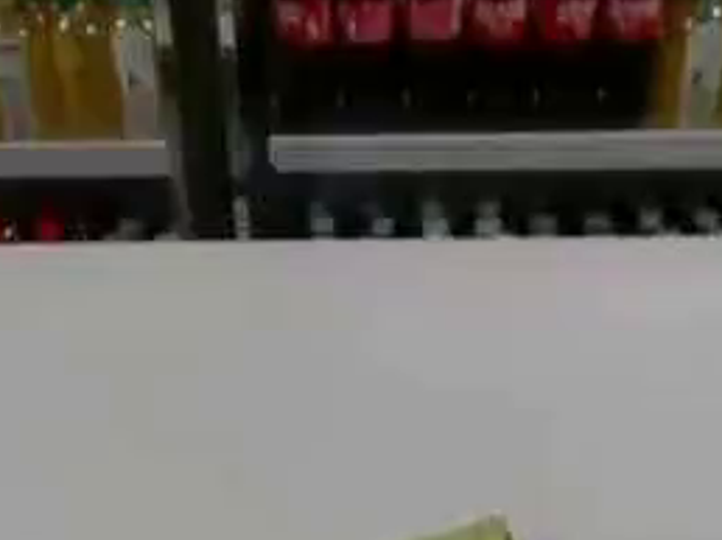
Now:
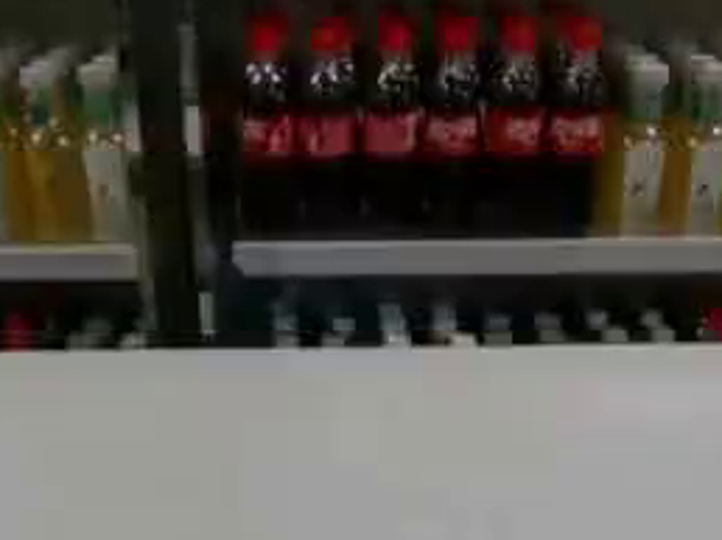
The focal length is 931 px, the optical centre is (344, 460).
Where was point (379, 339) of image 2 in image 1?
[417, 236]
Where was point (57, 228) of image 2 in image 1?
[86, 122]
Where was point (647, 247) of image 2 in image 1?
[707, 140]
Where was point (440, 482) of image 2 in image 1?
[477, 383]
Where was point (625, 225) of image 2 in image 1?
[683, 116]
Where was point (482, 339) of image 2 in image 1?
[526, 237]
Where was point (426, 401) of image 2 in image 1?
[464, 298]
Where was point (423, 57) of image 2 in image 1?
out of view
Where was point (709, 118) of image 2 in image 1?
out of view
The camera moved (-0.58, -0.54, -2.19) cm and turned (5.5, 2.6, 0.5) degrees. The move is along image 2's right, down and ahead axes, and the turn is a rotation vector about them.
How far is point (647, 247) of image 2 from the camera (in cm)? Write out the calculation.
Match in image 1: (707, 140)
Lens distortion: small
Without the rotation = (707, 140) rotated by (-5.5, -2.6, -0.5) degrees = (648, 238)
Parallax in y = 238 - 247 = -9 px, too small to triangulate
Estimated depth ≈ 107.8 cm
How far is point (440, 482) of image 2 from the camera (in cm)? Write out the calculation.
Match in image 1: (477, 383)
Lens distortion: small
Without the rotation = (477, 383) rotated by (-5.5, -2.6, -0.5) degrees = (433, 472)
Parallax in y = 472 - 482 = -10 px
Pixels from centre = 472 - 460 = 12 px
Depth = (focal length * move down - pixels from centre * move ahead) / parallax = (931 * (-0.54) - 12 * (-2.19)) / (-10) = (-502.74 - (-26.28)) / (-10) = -476.46 / (-10) = 47.6 cm
